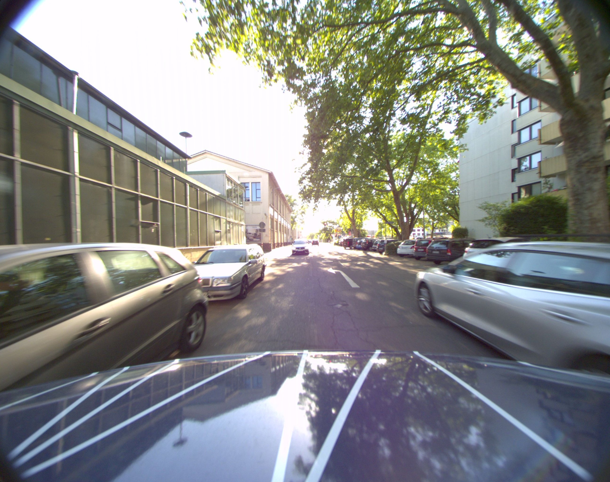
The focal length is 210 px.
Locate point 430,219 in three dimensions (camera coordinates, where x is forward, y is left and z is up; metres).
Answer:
(59.02, -34.26, 6.59)

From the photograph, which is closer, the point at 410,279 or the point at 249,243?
the point at 410,279

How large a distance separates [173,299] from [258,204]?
28.7 m

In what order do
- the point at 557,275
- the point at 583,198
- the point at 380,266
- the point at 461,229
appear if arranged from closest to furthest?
the point at 557,275 < the point at 583,198 < the point at 380,266 < the point at 461,229

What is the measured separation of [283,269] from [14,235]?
9436 mm

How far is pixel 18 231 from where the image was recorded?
4.25 m

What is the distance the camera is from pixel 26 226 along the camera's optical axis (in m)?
4.34

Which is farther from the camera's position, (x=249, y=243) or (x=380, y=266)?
(x=249, y=243)

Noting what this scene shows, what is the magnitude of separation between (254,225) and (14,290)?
29588 millimetres

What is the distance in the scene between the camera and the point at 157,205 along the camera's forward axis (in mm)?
8296

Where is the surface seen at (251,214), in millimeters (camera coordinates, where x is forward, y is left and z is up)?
(30335, 7792, 4024)

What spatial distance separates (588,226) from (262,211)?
28.4 meters

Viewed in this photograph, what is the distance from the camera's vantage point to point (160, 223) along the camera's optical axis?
8312 mm

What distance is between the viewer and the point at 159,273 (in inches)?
107

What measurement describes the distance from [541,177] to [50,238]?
3109 cm

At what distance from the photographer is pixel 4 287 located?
140 centimetres

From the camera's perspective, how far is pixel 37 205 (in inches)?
179

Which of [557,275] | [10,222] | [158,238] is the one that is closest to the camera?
[557,275]

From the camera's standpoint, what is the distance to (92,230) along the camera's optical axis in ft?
18.9

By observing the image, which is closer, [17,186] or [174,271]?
[174,271]

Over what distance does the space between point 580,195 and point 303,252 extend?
1810 centimetres

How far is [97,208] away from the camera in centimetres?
585

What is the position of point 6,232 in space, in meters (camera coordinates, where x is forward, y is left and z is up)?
(4.11, 5.76, 0.21)
